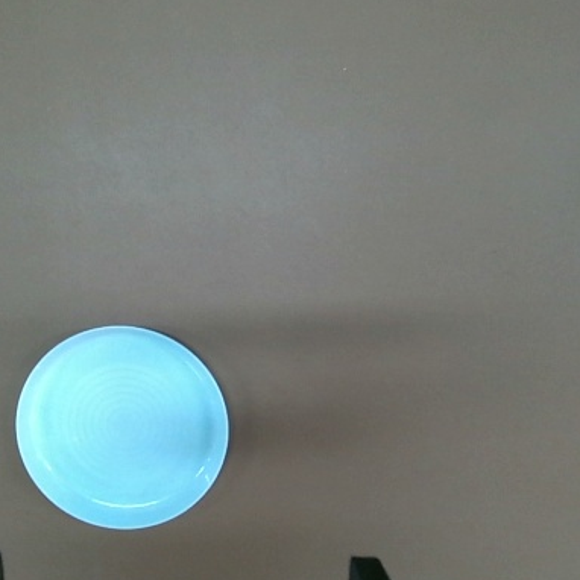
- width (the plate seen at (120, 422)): 18.8 cm.
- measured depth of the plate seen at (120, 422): 52.5 cm.
